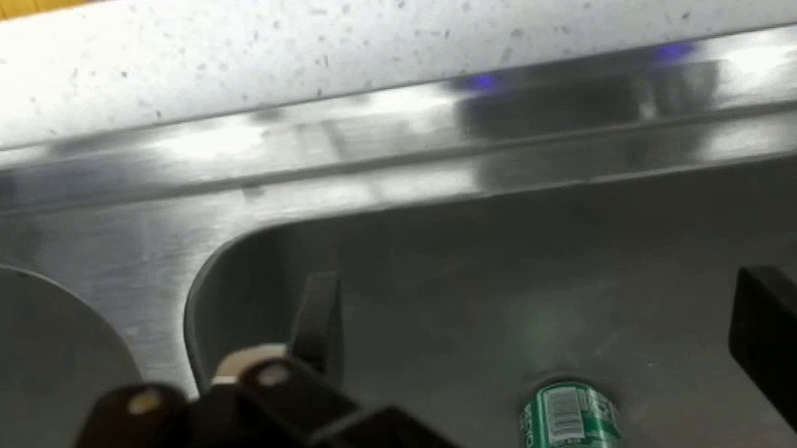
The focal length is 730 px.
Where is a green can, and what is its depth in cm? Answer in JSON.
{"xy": [568, 414], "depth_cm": 37.7}
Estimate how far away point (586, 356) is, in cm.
38.0
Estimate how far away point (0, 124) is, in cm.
24.4
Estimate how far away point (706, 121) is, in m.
0.213
